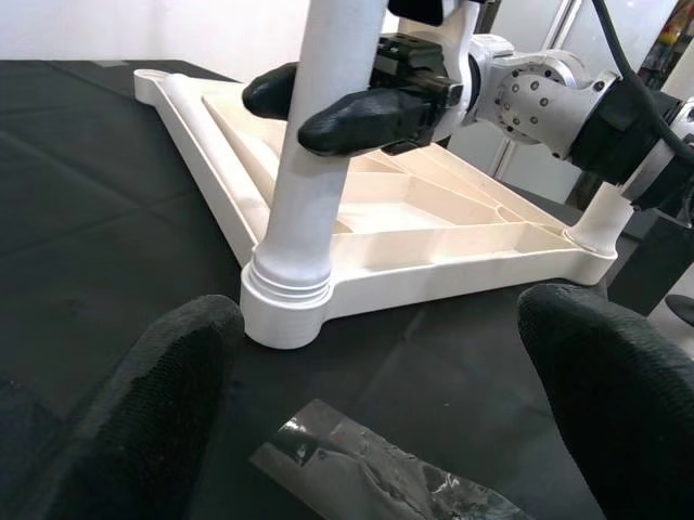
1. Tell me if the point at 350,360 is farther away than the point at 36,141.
No.
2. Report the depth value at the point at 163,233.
34.0 centimetres.
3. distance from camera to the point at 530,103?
28.4 centimetres.
